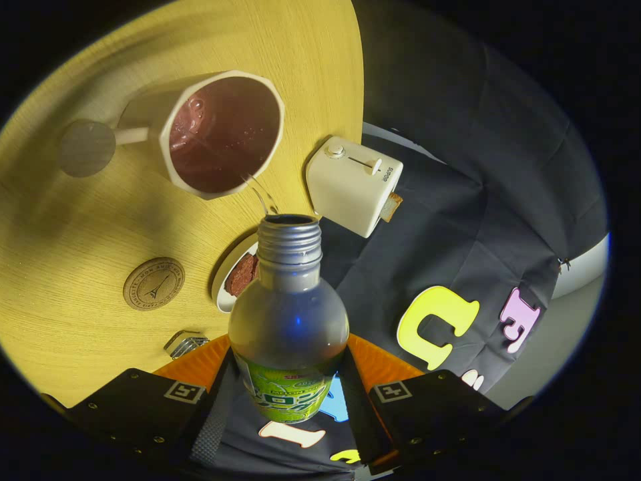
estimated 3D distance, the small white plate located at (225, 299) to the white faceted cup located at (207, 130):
32.4 centimetres
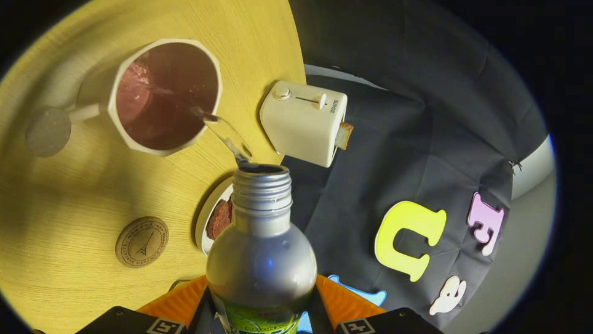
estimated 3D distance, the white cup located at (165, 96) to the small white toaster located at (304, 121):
26.2 centimetres
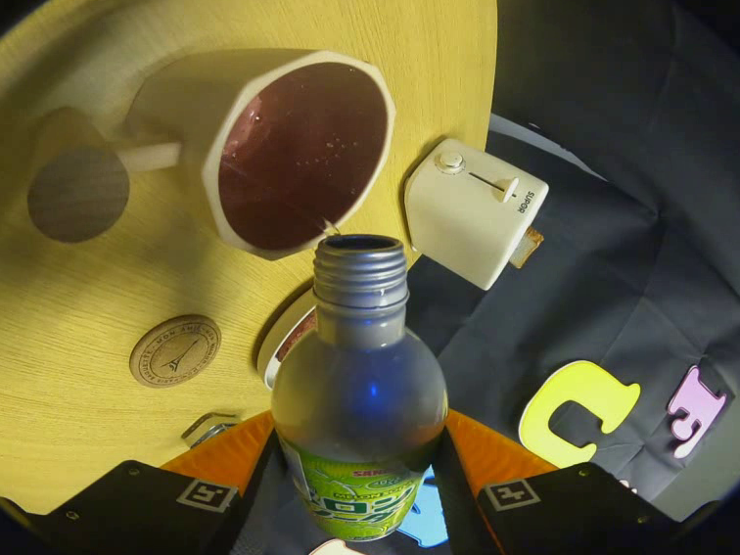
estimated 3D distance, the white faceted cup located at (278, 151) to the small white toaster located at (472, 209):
26.2 centimetres
